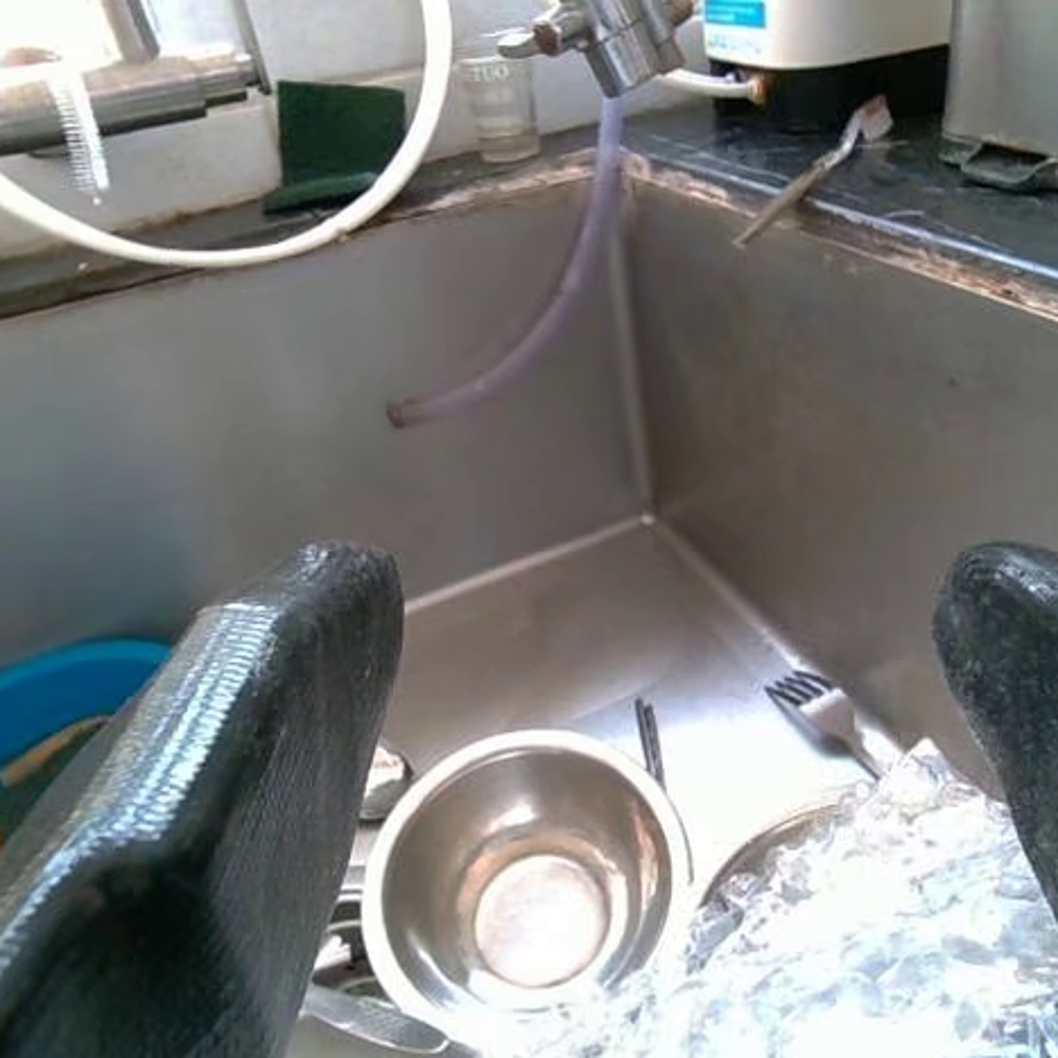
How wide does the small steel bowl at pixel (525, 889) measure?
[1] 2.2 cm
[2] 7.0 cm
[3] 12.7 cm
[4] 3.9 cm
[3]
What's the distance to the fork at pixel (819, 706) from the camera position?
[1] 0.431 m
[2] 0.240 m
[1]
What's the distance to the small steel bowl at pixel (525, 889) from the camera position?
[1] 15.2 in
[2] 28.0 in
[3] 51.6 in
[1]
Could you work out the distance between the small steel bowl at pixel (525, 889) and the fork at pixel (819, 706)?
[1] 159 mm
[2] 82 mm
[1]
